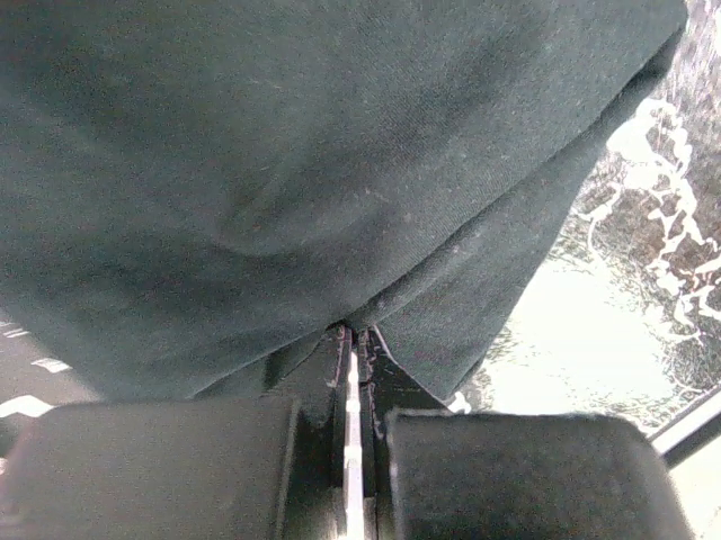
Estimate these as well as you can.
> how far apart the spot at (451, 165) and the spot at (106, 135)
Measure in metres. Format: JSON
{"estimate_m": 0.106}
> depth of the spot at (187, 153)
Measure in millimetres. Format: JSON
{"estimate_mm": 133}
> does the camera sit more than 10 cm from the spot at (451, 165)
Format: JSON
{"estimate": true}
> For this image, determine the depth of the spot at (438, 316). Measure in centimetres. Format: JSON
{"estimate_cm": 17.4}
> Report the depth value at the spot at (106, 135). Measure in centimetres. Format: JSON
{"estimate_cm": 12.7}
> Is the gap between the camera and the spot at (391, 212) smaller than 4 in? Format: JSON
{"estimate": false}
